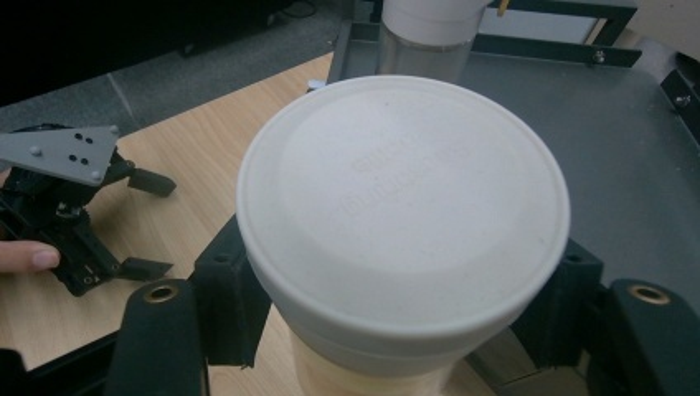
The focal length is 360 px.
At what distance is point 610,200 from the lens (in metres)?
0.23

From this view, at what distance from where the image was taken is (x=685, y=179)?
24.4 cm

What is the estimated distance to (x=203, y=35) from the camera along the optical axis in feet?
4.45

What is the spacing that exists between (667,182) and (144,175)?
0.42 m

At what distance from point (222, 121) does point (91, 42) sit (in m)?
0.99

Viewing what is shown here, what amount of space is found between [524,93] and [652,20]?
3.928 feet

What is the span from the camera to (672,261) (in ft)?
0.68

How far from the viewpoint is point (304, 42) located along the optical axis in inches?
62.82

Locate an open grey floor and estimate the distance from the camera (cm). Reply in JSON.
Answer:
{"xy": [593, 124], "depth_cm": 27.4}

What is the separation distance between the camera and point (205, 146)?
1.327ft

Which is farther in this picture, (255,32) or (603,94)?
(255,32)

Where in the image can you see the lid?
(405,198)

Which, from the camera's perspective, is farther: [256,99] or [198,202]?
[256,99]

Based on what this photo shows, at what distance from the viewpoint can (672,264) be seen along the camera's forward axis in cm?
20.5

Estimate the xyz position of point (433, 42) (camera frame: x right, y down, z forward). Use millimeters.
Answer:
(45, -84, 193)

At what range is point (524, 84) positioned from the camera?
30.1cm

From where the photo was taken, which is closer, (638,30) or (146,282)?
(146,282)

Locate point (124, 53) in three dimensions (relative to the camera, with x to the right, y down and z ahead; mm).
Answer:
(-743, -480, 1180)

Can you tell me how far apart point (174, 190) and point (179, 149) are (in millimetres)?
59
